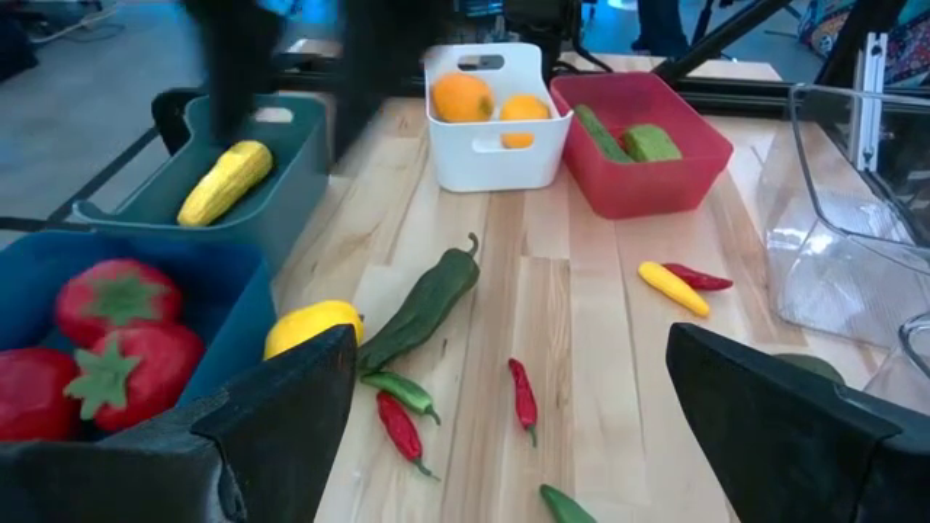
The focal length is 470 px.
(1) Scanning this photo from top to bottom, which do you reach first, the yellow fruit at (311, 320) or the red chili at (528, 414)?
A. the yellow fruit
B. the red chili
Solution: A.
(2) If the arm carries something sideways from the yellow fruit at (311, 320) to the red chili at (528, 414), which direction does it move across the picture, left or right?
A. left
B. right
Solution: B.
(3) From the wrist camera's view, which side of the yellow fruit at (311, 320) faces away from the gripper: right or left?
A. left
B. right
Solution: A.
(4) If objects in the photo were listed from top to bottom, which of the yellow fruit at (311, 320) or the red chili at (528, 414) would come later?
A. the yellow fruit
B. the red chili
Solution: B.
